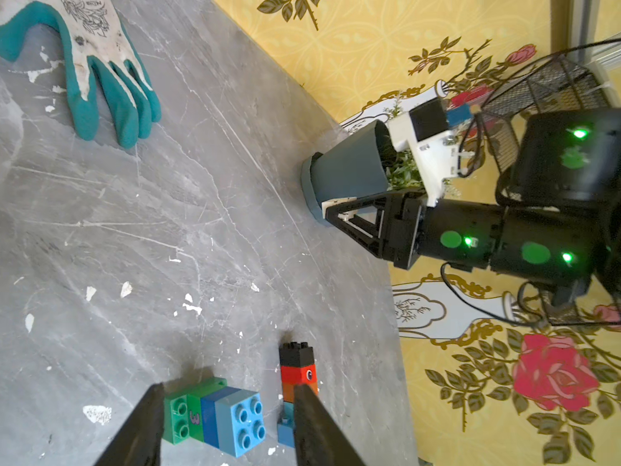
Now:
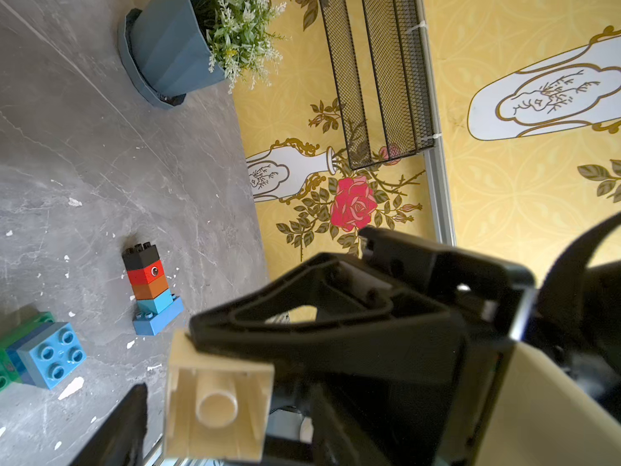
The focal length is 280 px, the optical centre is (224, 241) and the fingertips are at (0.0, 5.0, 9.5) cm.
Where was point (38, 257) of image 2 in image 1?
[224, 326]
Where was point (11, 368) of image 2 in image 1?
[196, 420]
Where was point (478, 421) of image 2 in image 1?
out of view
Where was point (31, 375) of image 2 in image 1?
[219, 434]
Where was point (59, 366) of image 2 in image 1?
[247, 435]
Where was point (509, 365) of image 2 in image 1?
out of view
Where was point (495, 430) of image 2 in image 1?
out of view
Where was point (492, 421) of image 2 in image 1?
out of view
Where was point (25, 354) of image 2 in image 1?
[223, 408]
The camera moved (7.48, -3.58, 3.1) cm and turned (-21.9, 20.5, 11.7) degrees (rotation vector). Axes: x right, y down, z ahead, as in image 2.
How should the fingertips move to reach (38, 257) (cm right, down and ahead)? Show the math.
Match in image 1: (224, 326)
Lens distortion: small
Without the rotation = (224, 326) rotated by (21.9, -20.5, -11.7) degrees = (128, 227)
Shift in x = 128 - 38 = 90 px
Pixels from centre = 128 - 224 = -96 px
Depth = (focal length · move right - pixels from centre · move ahead) / shift = (280 · 7.48 - (-96) · 3.1) / 90 = (2094.4 - (-297.6)) / 90 = 2392 / 90 = 26.6 cm
Right of the camera = (x - centre x) · depth / focal length = (38 - 224) · 26.6 / 280 = -17.7 cm
Down from the camera = (y - centre y) · depth / focal length = (257 - 241) · 26.6 / 280 = 1.5 cm
From the fingertips = (right, down, depth) - fingertips = (-17.7, 1.5, 26.6) - (0.0, 5.0, 9.5) = (-17.7, -3.5, 17.1) cm
Between the fingers? no
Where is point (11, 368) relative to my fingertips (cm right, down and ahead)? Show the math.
Match in image 1: (196, 420)
Lens distortion: small
Without the rotation = (196, 420) rotated by (21.9, -20.5, -11.7) degrees = (124, 313)
Shift in x = 124 - 11 = 113 px
Pixels from centre = 124 - 224 = -100 px
Depth = (focal length · move right - pixels from centre · move ahead) / shift = (280 · 7.48 - (-100) · 3.1) / 113 = (2094.4 - (-310)) / 113 = 2404.4 / 113 = 21.3 cm
Right of the camera ≈ -16.3 cm
Down from the camera ≈ 9.0 cm
From the fingertips = (right, down, depth) - fingertips = (-16.3, 9.0, 21.3) - (0.0, 5.0, 9.5) = (-16.3, 4.0, 11.8) cm
Between the fingers? no
